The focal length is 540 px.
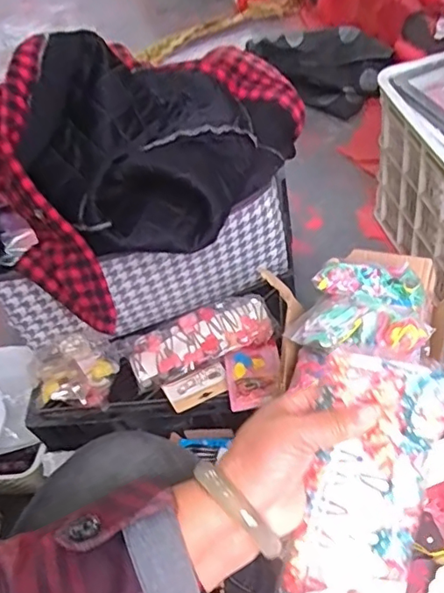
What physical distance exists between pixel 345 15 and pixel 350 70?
0.277 metres

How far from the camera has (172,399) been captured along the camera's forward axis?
2.527ft

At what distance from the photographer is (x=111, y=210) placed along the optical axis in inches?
26.38

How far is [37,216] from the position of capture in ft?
2.168

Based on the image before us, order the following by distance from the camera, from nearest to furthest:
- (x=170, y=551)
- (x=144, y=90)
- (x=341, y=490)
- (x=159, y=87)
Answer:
(x=170, y=551)
(x=341, y=490)
(x=144, y=90)
(x=159, y=87)

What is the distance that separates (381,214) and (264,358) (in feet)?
1.838

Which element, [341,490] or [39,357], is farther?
[39,357]

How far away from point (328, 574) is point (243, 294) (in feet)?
1.934

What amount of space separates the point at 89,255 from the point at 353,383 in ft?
1.337

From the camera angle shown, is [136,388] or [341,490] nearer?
[341,490]

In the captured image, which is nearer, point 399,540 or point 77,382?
point 399,540

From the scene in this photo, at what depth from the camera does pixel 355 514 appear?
1.047 feet

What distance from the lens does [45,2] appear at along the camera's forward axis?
90.81 inches

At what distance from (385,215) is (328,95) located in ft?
1.583

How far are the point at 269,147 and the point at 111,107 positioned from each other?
7.58 inches

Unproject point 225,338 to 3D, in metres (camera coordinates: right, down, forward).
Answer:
(0.007, 0.065, 0.802)

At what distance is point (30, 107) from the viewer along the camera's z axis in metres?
0.674

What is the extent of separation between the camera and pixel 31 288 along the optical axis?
740mm

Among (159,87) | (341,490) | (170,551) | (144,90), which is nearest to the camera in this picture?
(170,551)

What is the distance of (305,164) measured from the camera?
1.322 metres

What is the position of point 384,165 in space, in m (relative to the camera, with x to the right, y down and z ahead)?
(0.334, -0.259, 1.136)

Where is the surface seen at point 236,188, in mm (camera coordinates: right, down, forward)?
(23, -131, 732)

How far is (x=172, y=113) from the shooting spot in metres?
0.758
